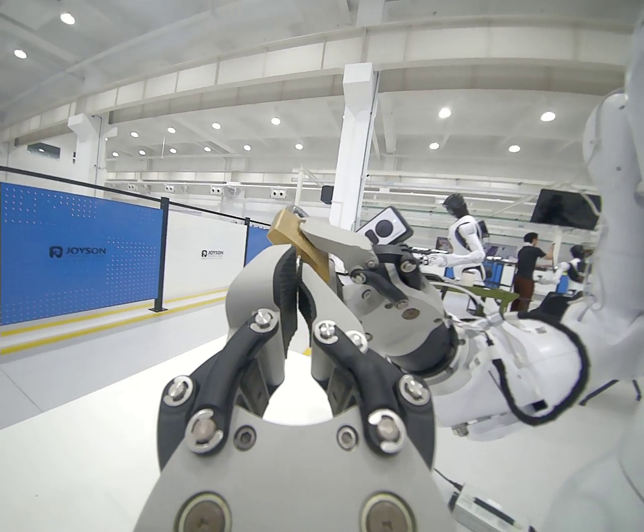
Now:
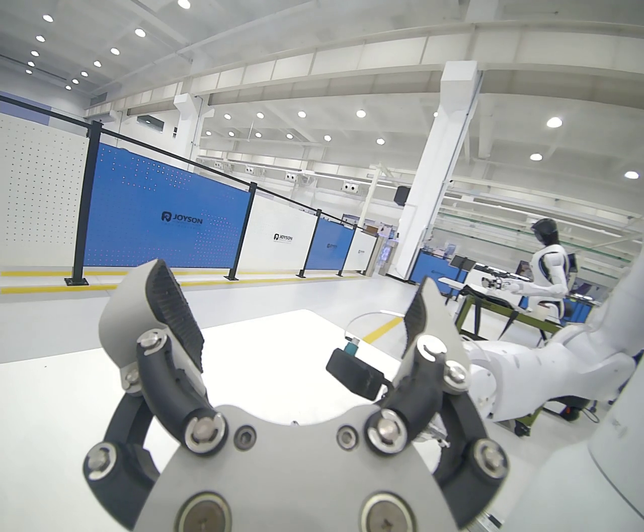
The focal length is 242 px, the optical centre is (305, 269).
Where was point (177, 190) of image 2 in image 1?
[68, 218]
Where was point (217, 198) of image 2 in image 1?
[123, 222]
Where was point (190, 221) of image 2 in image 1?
[93, 253]
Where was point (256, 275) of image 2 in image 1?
[188, 300]
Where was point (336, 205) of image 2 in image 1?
[267, 212]
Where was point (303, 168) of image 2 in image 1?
[228, 179]
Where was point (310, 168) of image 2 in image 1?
[235, 179]
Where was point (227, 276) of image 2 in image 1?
[153, 308]
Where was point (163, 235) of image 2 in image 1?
[59, 275]
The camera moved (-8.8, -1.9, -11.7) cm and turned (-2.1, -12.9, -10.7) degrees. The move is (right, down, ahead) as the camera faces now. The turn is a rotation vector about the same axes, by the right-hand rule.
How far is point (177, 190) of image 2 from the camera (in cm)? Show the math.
Same point in image 1: (68, 218)
Lens distortion: too large to triangulate
Depth ≈ 206.9 cm
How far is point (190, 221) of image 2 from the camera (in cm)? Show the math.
Same point in image 1: (93, 253)
Lens distortion: too large to triangulate
Depth ≈ 226.8 cm
